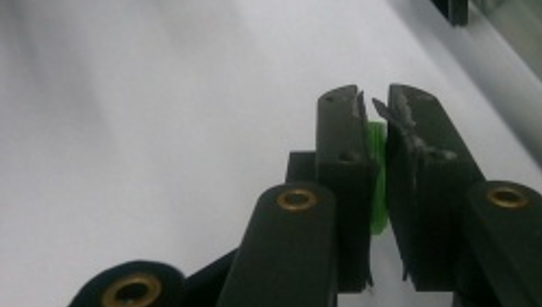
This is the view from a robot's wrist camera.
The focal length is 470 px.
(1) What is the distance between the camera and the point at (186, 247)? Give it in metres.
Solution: About 0.142 metres
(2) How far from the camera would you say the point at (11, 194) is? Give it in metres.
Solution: About 0.180 metres
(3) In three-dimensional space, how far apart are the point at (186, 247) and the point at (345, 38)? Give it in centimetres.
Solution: About 7.7 centimetres
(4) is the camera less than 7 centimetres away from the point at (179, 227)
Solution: No
